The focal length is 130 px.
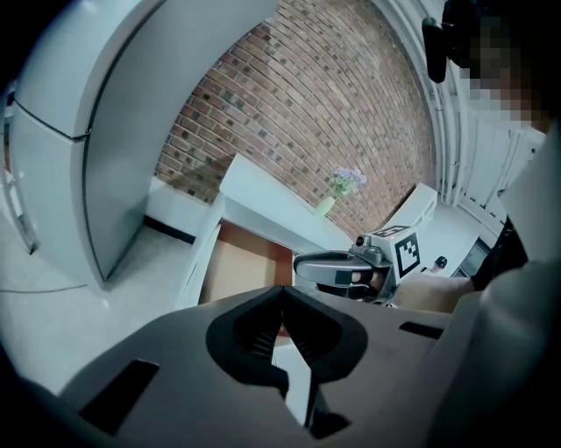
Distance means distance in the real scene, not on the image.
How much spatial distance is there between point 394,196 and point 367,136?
968mm

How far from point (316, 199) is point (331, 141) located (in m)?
0.478

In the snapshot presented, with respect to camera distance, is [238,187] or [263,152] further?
[263,152]

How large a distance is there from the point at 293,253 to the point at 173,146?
2.910 feet

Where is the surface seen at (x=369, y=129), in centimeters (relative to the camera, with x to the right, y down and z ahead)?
(72.1, -75.6, 82.4)

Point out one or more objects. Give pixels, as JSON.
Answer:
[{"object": "brick wall", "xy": [333, 95]}]

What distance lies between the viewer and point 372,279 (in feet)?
0.524

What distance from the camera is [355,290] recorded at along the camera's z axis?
0.165m

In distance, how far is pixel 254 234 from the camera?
38.8cm

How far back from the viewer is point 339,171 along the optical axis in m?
0.624

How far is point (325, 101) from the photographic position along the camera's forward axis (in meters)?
0.661

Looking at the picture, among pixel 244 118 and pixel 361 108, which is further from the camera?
pixel 361 108

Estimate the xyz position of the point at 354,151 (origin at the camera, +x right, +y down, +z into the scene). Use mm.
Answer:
(598, -569, 918)

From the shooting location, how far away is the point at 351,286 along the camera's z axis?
16.4 centimetres

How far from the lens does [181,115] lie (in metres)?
0.512

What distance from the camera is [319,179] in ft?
3.248

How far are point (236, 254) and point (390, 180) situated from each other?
5.540 ft

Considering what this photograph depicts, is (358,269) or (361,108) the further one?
(361,108)
